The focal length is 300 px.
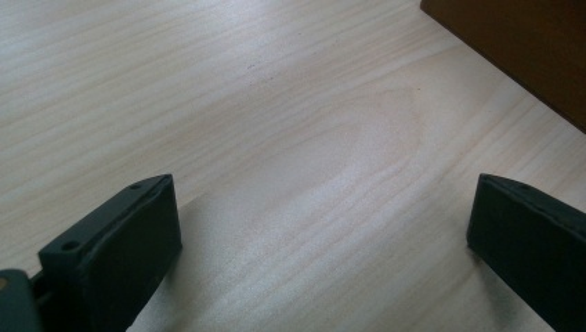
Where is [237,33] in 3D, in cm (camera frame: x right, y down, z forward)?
(-2.6, -6.2, 13.9)

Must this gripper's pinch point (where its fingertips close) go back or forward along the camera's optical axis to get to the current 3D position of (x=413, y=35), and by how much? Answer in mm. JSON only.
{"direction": "forward", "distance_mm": 25}

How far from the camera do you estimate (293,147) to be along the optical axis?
111mm

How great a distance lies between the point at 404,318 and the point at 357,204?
0.119 ft

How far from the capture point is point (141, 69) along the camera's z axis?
0.129 meters

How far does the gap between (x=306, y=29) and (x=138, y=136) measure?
8.8 centimetres

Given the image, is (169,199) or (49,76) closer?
(169,199)

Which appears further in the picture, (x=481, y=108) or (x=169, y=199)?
(x=481, y=108)

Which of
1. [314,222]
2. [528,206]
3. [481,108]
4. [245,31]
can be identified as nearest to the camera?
[528,206]

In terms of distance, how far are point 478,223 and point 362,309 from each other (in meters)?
0.040

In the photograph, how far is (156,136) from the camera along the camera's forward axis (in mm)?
114

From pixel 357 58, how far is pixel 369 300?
9.8 centimetres

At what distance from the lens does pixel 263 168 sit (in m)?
0.108

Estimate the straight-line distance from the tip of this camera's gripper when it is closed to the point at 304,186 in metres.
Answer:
0.011

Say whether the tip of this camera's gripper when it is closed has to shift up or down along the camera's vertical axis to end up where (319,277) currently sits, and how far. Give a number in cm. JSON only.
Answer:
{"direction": "down", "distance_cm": 2.6}

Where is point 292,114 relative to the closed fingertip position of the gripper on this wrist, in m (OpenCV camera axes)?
(-0.010, -0.028, 0.005)

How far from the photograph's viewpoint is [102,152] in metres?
0.110

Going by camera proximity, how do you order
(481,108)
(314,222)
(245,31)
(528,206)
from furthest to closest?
(245,31), (481,108), (314,222), (528,206)

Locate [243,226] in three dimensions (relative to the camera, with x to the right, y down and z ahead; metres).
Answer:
(-0.016, 0.020, 0.098)

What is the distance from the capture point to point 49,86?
0.410 feet

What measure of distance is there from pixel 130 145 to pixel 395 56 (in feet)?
0.381

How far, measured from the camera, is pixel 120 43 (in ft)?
0.448

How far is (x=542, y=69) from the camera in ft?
0.378

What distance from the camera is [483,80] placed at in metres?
0.126

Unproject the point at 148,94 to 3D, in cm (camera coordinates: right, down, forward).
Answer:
(-5.9, -2.9, 12.3)

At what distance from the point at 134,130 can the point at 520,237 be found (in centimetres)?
12.6
